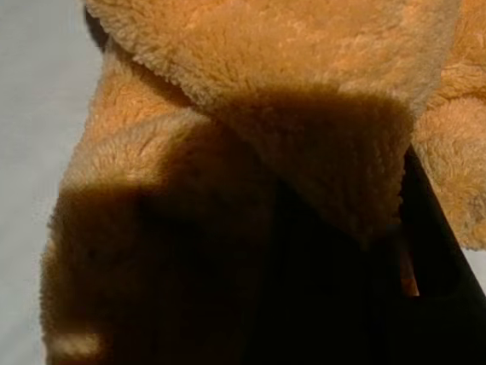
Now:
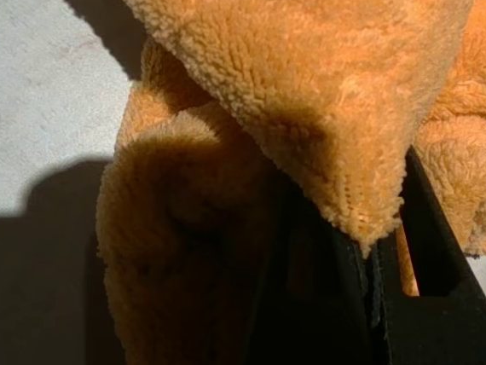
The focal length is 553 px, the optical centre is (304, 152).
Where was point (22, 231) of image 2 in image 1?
out of view
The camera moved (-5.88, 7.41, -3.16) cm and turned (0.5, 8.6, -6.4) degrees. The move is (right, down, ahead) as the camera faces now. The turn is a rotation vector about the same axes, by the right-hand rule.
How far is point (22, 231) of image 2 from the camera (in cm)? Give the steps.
Match in image 1: out of view, so can't triangulate
Estimated depth ≈ 12.5 cm
